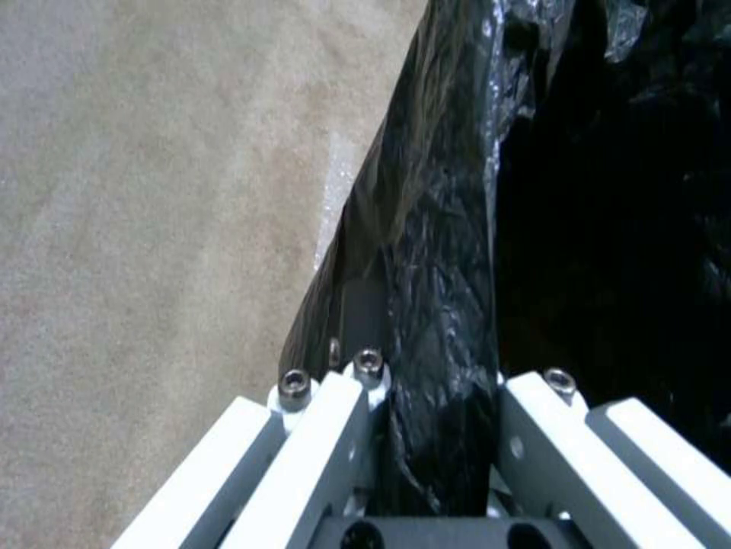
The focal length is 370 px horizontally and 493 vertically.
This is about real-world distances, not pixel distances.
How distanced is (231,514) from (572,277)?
216 millimetres

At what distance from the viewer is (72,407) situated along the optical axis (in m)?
0.37

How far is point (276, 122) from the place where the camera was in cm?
63.7

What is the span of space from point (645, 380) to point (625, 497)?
196 mm

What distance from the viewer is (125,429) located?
38.8cm

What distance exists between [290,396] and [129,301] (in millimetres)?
431

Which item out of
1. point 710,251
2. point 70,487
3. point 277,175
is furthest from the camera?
point 277,175

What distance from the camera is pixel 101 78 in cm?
51.8

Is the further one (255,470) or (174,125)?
(174,125)

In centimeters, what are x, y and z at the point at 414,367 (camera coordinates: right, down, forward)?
(1.1, 1.6, 8.6)

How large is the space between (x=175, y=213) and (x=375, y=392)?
0.49 m

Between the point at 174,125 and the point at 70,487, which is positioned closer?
the point at 70,487

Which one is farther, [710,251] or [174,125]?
[174,125]

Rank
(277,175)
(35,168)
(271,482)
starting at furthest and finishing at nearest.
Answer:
(277,175), (35,168), (271,482)

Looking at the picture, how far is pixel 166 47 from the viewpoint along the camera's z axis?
589mm

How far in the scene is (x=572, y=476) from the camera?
6.2 centimetres

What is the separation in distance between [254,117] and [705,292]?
0.59m

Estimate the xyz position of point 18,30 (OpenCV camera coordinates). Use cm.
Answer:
(-46.1, -24.0, 49.2)

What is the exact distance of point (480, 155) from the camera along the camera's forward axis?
89 millimetres

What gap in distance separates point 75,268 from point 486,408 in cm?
49.1

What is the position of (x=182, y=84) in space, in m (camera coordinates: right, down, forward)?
(-0.287, -0.221, 0.578)

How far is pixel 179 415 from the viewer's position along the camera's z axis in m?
0.41

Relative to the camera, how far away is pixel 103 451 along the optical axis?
375mm
